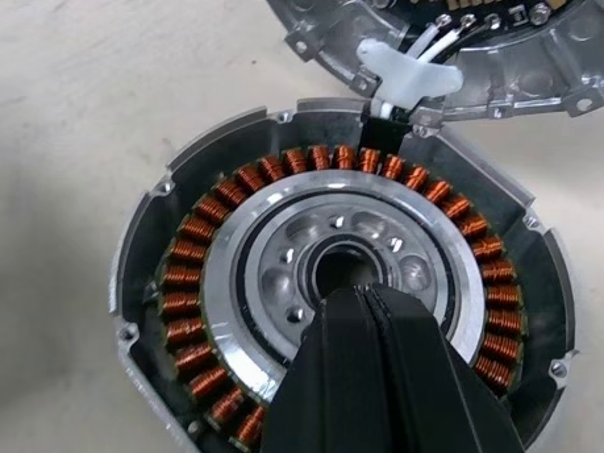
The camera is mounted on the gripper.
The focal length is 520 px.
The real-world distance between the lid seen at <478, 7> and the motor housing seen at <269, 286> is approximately 7.7 cm.
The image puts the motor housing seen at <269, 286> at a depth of 11.1 cm.
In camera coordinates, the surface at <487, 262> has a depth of 12.4 cm.
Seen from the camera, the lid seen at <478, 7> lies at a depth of 11.6 cm.
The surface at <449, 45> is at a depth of 11.9 cm.
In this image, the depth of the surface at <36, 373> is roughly 12.0 cm.
